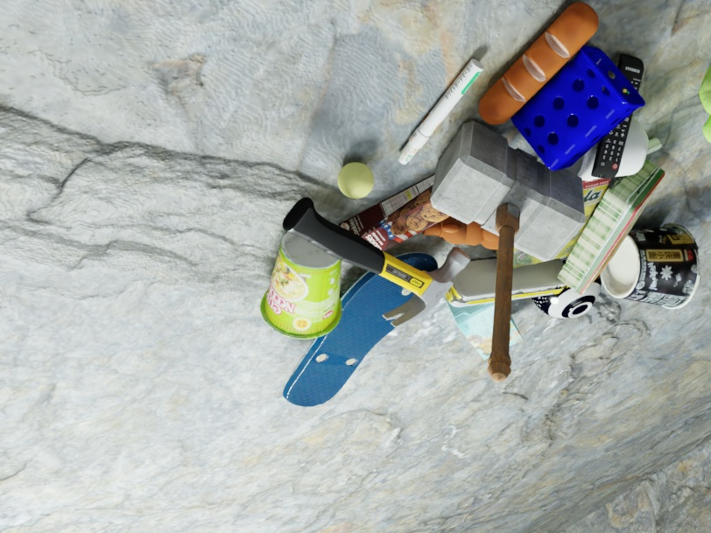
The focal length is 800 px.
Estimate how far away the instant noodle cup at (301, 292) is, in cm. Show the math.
Opposite edges: (298, 234), (298, 338)
Physical size ≈ 12.3 cm
Apparent size = 338 - 234 = 104 px
Depth = focal length × physical size / apparent size = 800 × 12.3 / 104 = 94.6 cm
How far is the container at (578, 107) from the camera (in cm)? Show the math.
Opposite edges: (529, 145), (619, 69)
Physical size ≈ 13.1 cm
Apparent size = √((619 - 529)² + (145 - 69)²) = 118 px
Depth = focal length × physical size / apparent size = 800 × 13.1 / 118 = 88.8 cm
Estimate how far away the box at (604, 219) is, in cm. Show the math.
Opposite edges: (649, 161), (569, 287)
Physical size ≈ 21.4 cm
Apparent size = √((649 - 569)² + (287 - 161)²) = 149 px
Depth = focal length × physical size / apparent size = 800 × 21.4 / 149 = 114.9 cm
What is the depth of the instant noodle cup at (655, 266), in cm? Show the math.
Opposite edges: (600, 275), (698, 275)
Physical size ≈ 15.6 cm
Apparent size = 698 - 600 = 98 px
Depth = focal length × physical size / apparent size = 800 × 15.6 / 98 = 127.3 cm
